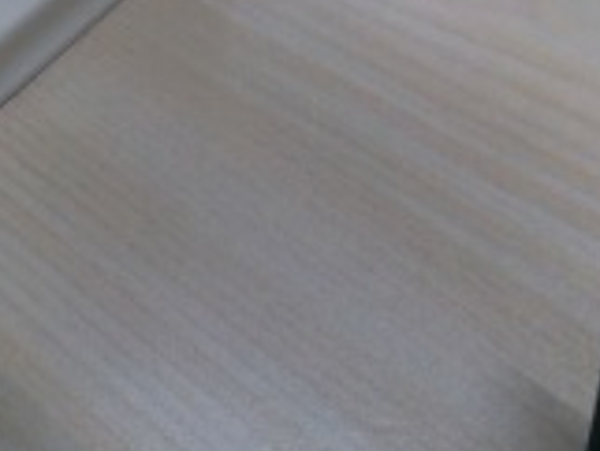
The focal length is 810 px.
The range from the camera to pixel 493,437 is 4.3 inches.
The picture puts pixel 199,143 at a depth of 5.0 inches.
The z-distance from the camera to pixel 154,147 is 4.9 inches.
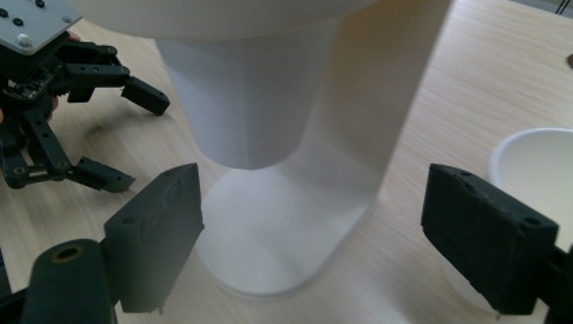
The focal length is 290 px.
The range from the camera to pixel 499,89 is 11.5 inches.
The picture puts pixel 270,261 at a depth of 7.6 inches.
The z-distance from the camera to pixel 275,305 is 7.2 inches.
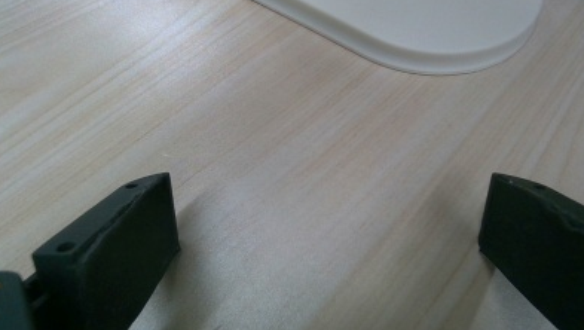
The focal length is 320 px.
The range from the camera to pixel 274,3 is 6.0 inches.
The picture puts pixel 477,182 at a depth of 4.4 inches.
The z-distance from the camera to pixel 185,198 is 4.3 inches.
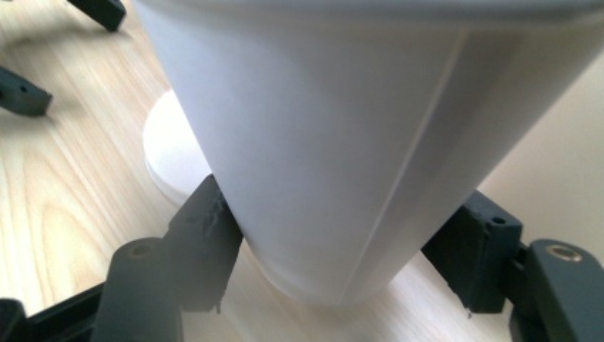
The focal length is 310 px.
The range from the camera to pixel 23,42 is 8.9 inches.
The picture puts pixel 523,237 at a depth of 5.6 inches.
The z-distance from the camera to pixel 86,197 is 5.9 inches.
